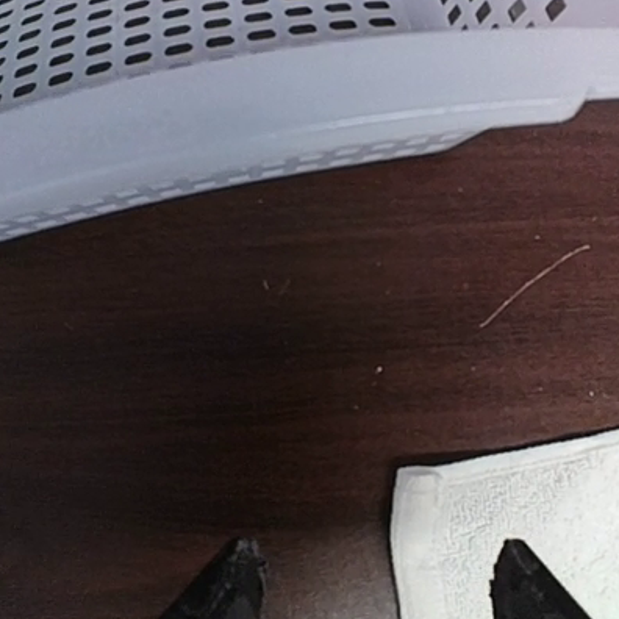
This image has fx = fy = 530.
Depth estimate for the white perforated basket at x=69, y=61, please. Roughly 16.7 cm from the viewpoint.
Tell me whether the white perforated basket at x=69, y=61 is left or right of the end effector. Easy: left.
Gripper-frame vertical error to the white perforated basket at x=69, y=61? Looks like 10.0 cm up.
